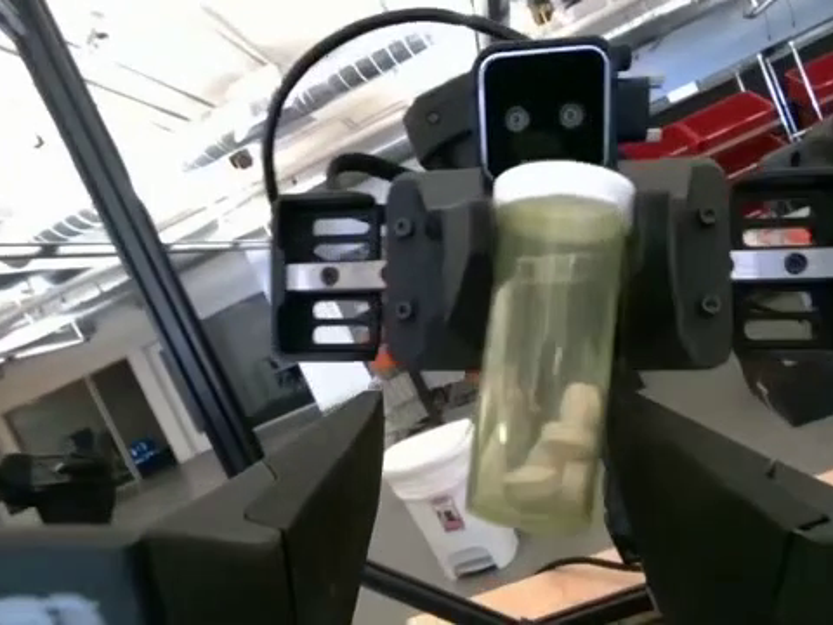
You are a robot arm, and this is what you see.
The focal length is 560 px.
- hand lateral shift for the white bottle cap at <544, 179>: right 9 millimeters
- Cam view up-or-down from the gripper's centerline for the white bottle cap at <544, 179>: up
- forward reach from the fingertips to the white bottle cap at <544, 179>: 13 millimeters
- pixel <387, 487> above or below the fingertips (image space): below
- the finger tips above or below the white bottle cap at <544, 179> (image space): below
